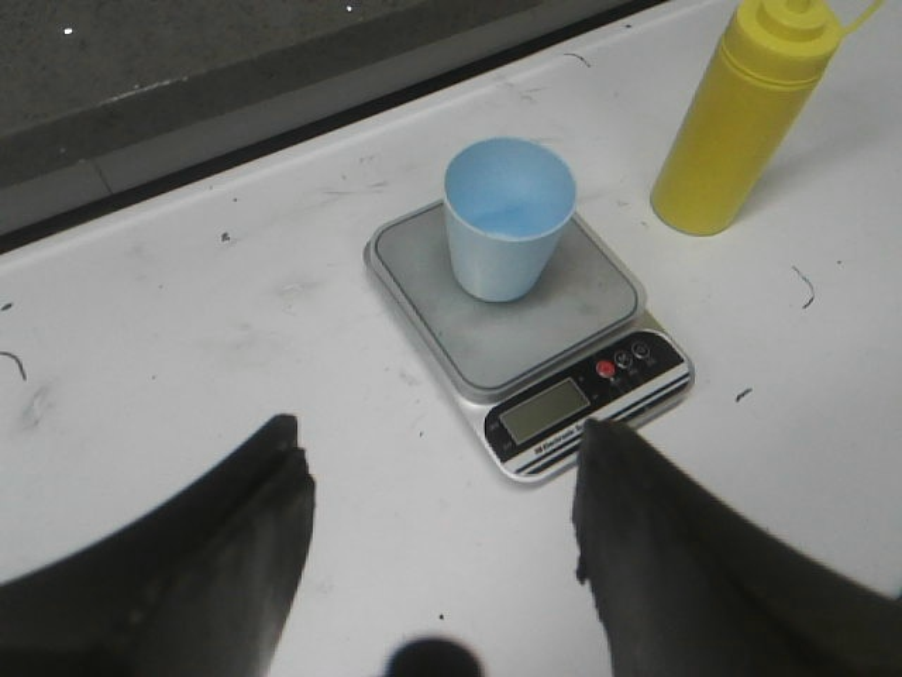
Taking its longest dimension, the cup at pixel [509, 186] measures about 9.7 centimeters.
